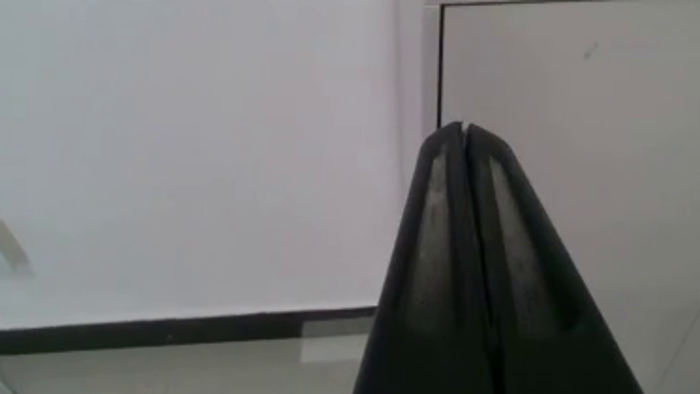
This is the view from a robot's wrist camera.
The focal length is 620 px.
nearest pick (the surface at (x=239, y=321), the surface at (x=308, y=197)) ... The surface at (x=308, y=197)
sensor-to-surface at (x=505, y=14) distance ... 288 millimeters
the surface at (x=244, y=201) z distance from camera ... 742 millimeters
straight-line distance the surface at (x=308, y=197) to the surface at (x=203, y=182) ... 120 millimeters
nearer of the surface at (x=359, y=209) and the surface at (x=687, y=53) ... The surface at (x=687, y=53)
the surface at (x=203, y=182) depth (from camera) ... 722 millimeters
